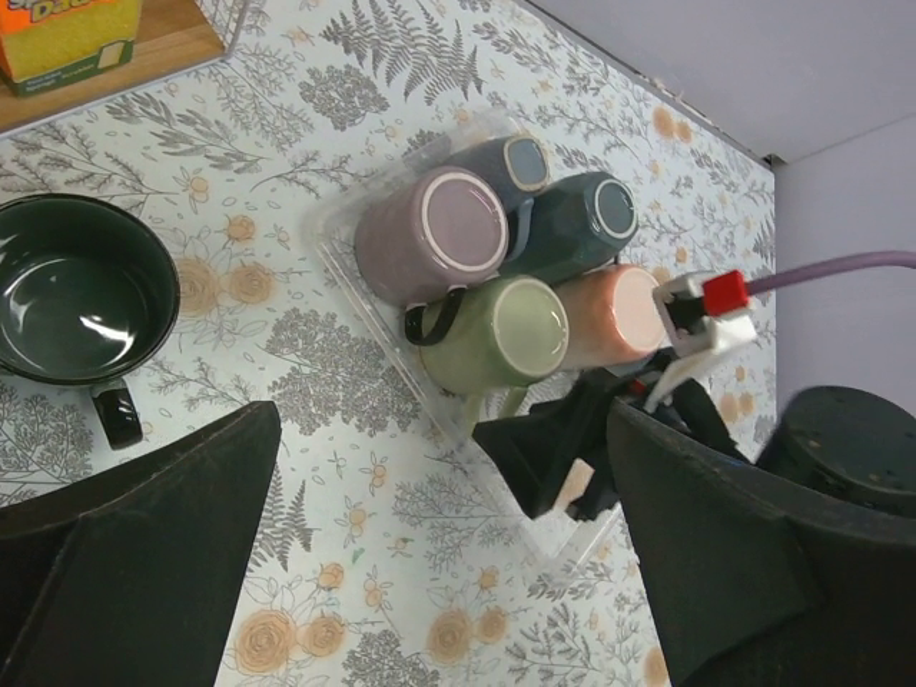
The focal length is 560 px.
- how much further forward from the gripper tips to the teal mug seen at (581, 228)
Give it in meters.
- The teal mug seen at (581, 228): 0.262m.
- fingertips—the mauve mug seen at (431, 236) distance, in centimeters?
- Roughly 23.8cm.
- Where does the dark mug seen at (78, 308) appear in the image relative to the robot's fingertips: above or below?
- In the image, the dark mug seen at (78, 308) is above the robot's fingertips.
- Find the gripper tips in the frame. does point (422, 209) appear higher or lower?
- In the frame, point (422, 209) appears higher than the gripper tips.
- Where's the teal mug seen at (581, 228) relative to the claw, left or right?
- For the teal mug seen at (581, 228), it's right.
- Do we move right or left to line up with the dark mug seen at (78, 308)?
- left
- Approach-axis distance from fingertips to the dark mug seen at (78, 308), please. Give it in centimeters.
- The dark mug seen at (78, 308): 14.3cm.
